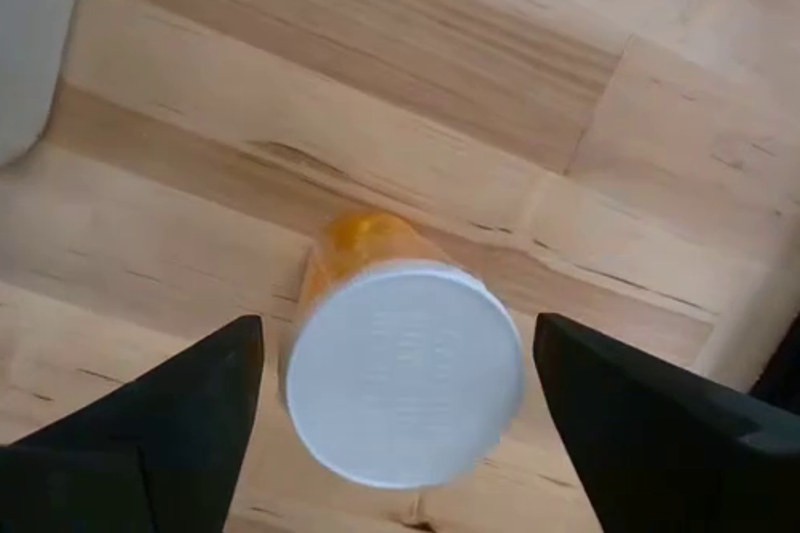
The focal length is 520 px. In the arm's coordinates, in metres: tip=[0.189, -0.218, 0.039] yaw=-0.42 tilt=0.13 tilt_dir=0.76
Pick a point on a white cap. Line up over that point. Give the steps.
White cap: pixel (404, 369)
Spot straight below the gripper: (406, 333)
Offset right in the image: about -0.004 m
Offset up in the image: about 0.001 m
Image right, in the arm's axes = (cos(yaw), sin(yaw)) = (cos(-0.42), sin(-0.42)) = (0.913, -0.408)
Image up, in the arm's axes = (-sin(yaw), cos(yaw)) = (0.408, 0.913)
Move = offset right * image right + offset up * image up = -0.004 * (0.913, -0.408) + 0.001 * (0.408, 0.913) = (-0.003, 0.003) m
Goal = tip + move = (0.189, -0.218) + (-0.003, 0.003) = (0.186, -0.215) m
Distance to move = sqrt((-0.003)^2 + 0.003^2) = 0.004 m
Already lined up (within 0.02 m)? 0.004 < 0.02, so yes
